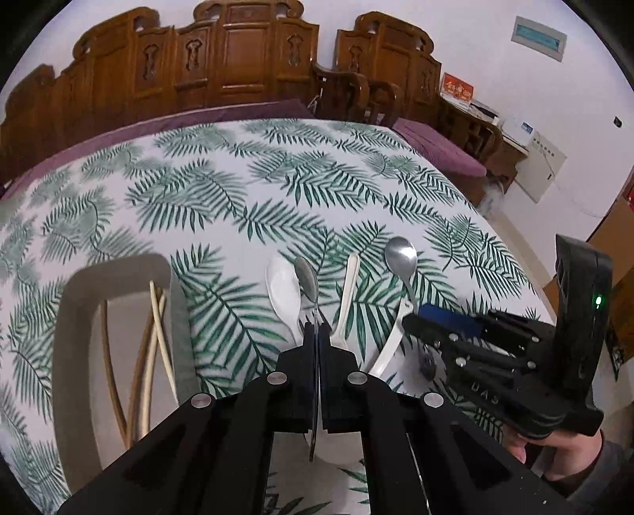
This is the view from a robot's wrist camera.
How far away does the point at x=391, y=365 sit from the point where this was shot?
20.0 centimeters
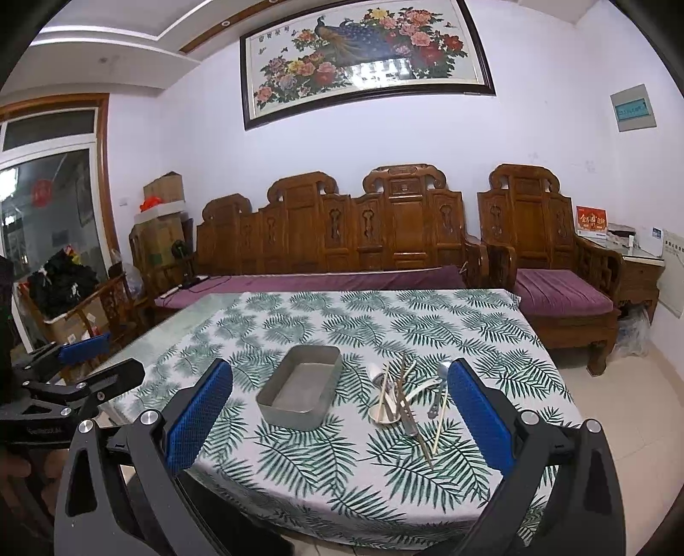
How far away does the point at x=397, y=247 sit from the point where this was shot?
158.2 centimeters
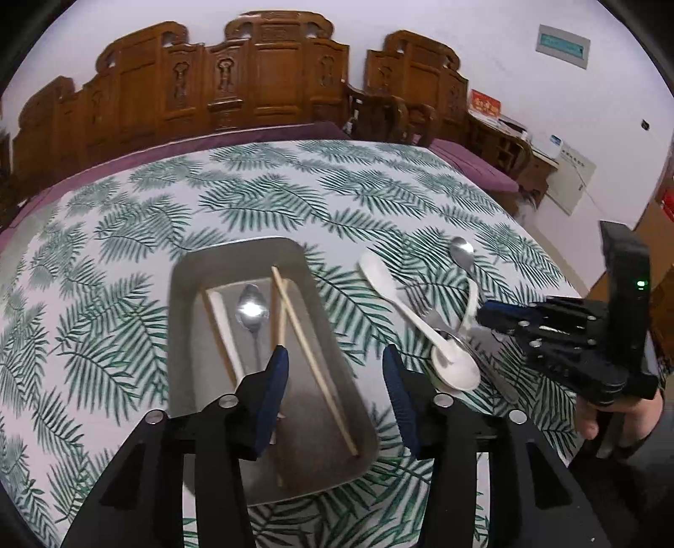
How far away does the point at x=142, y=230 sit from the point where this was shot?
30.4 centimeters
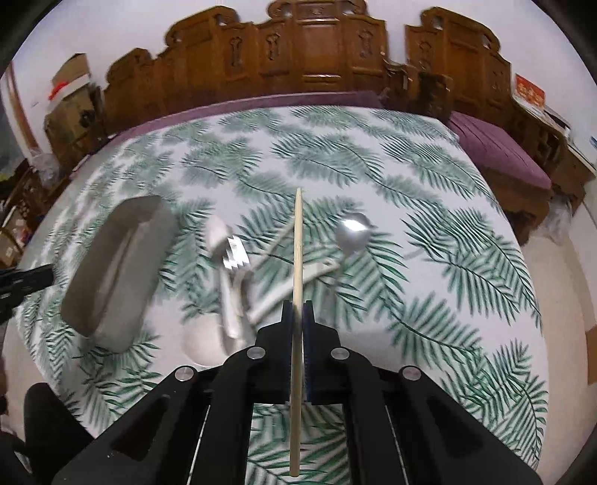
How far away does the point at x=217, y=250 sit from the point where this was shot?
26.3 centimeters
